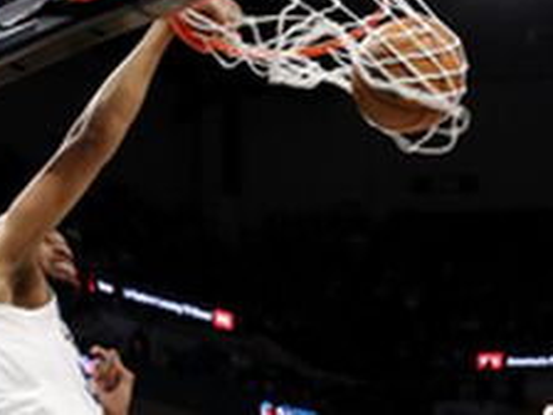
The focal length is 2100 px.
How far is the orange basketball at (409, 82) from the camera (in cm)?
499.2
